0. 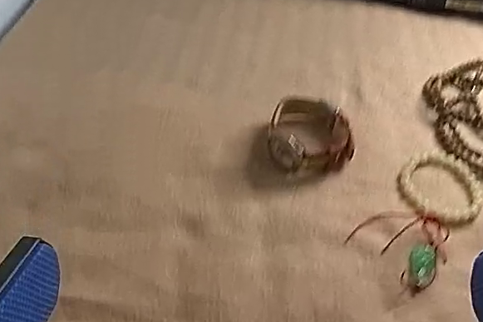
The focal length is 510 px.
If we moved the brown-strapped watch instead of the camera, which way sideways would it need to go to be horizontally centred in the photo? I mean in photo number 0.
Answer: Left
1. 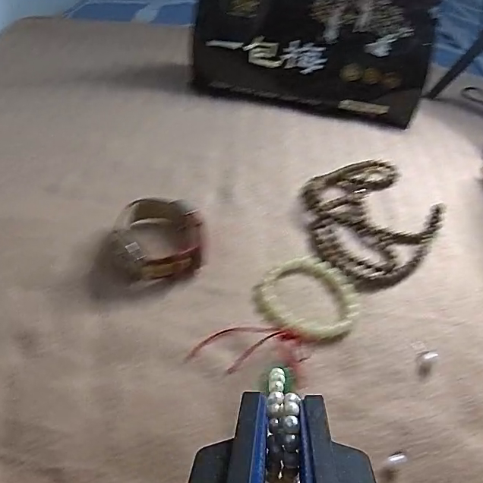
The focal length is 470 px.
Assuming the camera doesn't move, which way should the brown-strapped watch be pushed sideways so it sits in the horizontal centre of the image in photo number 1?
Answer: Right
